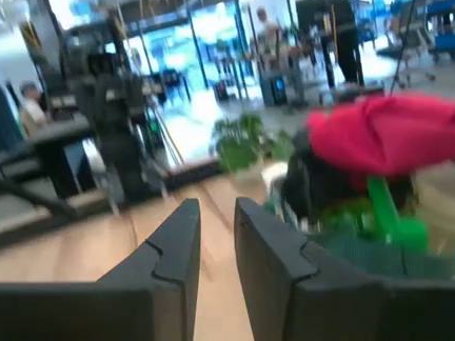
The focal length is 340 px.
- shift to point the fingers at the green spray bottle @ (382, 218): right 106 mm and down 51 mm
- the green spray bottle @ (382, 218) offset from fingertips along pointing direction: 79 mm
